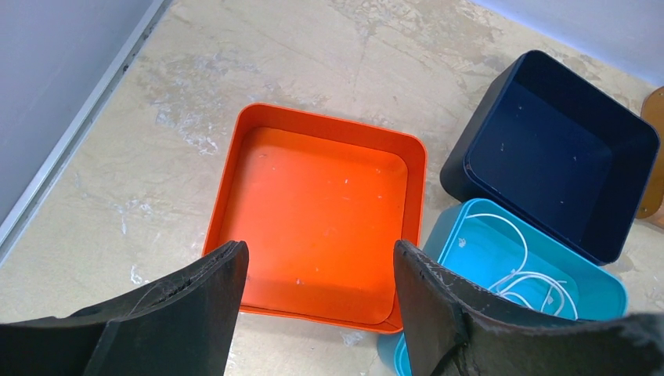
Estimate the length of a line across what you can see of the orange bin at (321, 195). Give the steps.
Physical span ≈ 19.6 cm
Opposite edges: (297, 317), (334, 118)
Span in pixels = √((334 − 297)² + (317 − 118)²) = 202 px
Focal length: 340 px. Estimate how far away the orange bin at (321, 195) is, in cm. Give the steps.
Depth = focal length × physical span / span in pixels = 340 × 19.6 / 202 = 33.0 cm
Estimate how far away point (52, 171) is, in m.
0.329
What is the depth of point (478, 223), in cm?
37.6
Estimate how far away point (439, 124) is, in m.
0.401
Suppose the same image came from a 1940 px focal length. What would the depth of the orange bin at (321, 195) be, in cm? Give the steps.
Depth = focal length × physical span / span in pixels = 1940 × 19.6 / 202 = 188.2 cm
